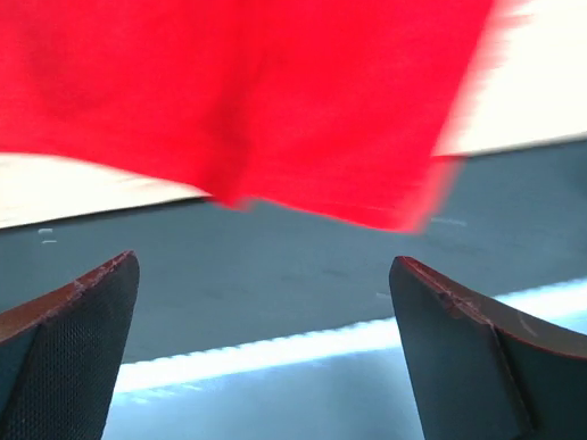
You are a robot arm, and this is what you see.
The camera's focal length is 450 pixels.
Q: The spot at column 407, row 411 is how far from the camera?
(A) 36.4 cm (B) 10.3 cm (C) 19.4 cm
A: A
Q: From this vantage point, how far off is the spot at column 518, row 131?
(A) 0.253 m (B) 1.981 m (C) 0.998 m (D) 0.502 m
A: A
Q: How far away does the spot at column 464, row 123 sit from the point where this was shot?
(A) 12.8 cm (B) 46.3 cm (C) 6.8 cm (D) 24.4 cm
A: D
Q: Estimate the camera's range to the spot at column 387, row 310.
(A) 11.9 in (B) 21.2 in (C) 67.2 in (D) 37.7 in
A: A
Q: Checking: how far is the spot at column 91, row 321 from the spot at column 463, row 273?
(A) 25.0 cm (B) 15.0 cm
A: A
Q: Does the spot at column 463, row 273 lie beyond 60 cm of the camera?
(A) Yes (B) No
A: B
